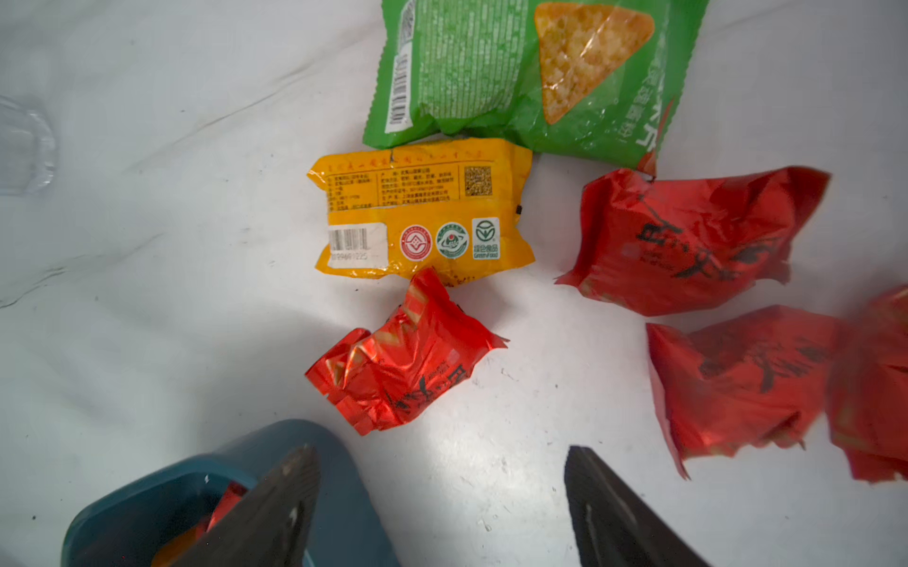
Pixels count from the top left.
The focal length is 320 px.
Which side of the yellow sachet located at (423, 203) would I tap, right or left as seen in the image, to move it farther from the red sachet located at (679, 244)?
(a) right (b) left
a
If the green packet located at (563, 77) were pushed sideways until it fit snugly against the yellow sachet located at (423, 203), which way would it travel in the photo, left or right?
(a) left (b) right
a
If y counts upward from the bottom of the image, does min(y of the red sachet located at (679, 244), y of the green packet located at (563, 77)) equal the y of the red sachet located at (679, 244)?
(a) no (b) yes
b
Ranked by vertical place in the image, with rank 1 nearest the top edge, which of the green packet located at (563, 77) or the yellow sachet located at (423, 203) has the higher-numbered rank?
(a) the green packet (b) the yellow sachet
b
